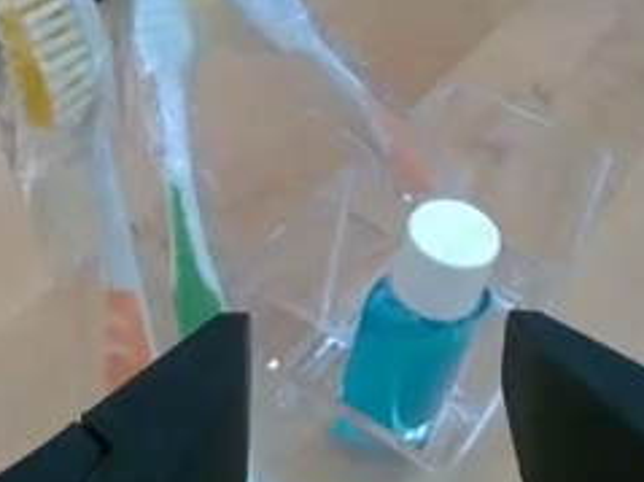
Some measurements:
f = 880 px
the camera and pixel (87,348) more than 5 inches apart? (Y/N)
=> Y.
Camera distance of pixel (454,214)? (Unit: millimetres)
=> Estimated at 211 millimetres.
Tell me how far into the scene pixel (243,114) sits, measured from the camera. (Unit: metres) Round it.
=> The camera is 0.37 metres from pixel (243,114).
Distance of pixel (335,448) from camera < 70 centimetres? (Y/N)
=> Y.
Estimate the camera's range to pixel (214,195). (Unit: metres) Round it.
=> About 0.34 metres.
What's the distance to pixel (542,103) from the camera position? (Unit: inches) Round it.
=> Its depth is about 16 inches.
